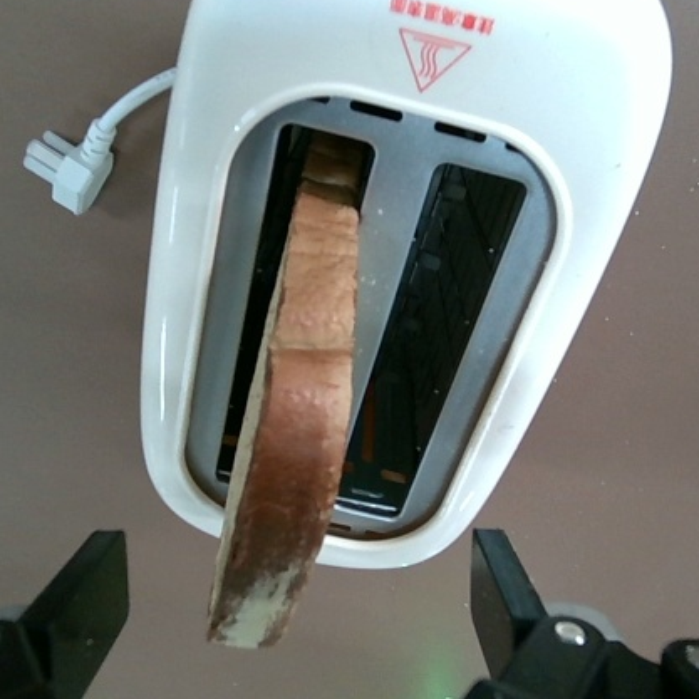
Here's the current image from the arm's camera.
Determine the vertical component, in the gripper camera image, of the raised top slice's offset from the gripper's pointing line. Up: 1.6 inches.
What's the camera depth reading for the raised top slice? 5.1 inches.
